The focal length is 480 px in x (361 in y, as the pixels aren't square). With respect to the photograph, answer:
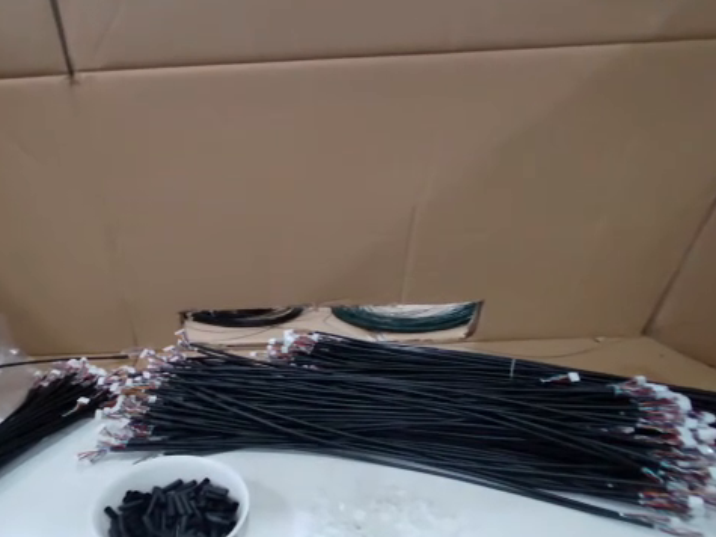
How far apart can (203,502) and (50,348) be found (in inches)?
15.98

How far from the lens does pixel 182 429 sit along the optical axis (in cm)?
42.2

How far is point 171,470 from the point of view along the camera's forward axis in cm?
35.3

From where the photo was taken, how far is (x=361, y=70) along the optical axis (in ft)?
1.830

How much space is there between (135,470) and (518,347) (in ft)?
1.834

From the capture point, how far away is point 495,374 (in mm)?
553

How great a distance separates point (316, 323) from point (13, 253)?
1.486 ft

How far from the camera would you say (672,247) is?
726 mm

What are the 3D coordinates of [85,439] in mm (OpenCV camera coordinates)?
(-271, 226, 403)

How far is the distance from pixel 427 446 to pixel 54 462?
357mm

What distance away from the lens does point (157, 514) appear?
308 millimetres

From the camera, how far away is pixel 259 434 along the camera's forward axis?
0.431m

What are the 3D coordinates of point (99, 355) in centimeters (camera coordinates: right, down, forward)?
(-35.5, 15.5, 58.3)

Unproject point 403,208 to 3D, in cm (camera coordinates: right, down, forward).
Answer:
(4.6, -8.8, 62.2)

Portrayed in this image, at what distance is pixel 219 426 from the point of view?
0.426 meters

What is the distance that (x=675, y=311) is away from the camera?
0.737 meters
